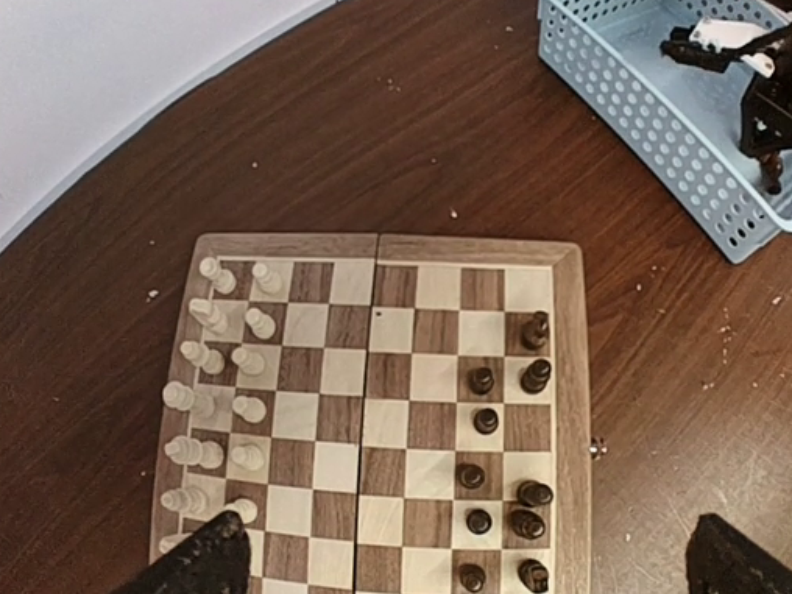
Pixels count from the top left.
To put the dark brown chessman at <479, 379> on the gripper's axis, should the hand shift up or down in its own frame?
Down
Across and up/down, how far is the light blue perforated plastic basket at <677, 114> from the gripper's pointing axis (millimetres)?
149 millimetres to the right, 52 millimetres up
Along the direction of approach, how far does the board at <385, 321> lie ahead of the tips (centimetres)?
23.6 centimetres
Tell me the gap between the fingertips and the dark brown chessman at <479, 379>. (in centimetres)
21.1 centimetres
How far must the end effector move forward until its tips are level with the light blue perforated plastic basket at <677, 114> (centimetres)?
30.2 centimetres
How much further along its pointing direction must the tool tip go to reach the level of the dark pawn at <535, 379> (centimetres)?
18.4 centimetres
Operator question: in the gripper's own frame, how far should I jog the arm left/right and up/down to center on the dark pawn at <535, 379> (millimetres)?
37 millimetres to the right, 88 millimetres down
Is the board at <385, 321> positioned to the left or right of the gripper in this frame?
Left
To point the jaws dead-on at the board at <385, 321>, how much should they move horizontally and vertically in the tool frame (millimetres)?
55 millimetres to the left, 79 millimetres down
